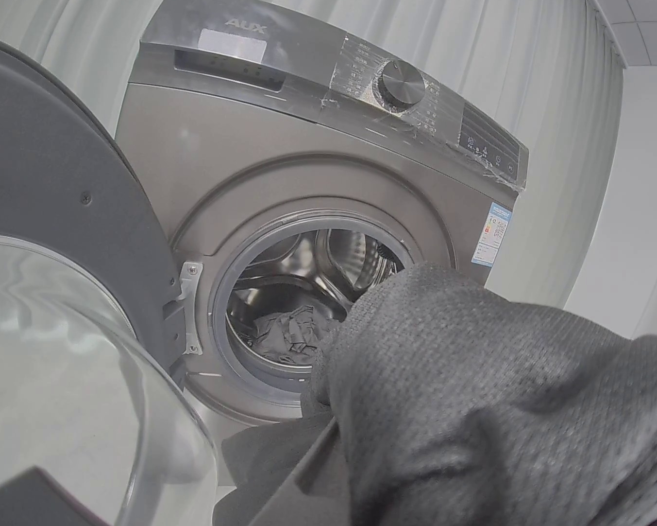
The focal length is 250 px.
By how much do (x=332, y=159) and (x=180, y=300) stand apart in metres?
0.23

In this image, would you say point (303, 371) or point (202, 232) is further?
point (303, 371)

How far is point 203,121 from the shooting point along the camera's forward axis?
0.766ft

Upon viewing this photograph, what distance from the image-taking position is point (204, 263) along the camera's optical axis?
29.3 cm

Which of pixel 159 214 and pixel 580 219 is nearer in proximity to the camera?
pixel 159 214

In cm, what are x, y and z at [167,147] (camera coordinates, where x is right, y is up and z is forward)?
(-17.1, 11.9, 23.4)

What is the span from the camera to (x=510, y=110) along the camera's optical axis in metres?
0.88

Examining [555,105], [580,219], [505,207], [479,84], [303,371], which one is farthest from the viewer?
[580,219]

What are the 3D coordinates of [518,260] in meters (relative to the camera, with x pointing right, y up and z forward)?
(1.134, 0.018, 1.248)

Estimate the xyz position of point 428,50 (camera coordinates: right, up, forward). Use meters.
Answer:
(0.327, 0.789, 0.709)

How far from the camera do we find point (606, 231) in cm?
135.7

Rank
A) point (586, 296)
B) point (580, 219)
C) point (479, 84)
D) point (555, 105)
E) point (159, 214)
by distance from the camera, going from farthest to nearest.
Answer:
1. point (586, 296)
2. point (580, 219)
3. point (555, 105)
4. point (479, 84)
5. point (159, 214)

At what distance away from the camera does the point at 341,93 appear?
245mm

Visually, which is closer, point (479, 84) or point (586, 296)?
point (479, 84)

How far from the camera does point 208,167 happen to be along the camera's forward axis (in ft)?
0.83

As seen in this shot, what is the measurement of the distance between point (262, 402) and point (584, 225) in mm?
2385

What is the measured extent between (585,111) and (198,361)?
230.4 cm

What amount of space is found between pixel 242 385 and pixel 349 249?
15.60 inches

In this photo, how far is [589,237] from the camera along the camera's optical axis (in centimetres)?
144.0

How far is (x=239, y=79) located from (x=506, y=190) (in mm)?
421

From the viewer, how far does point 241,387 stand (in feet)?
1.19

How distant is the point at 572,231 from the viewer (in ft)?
4.35

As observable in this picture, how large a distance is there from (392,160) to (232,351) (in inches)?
13.04
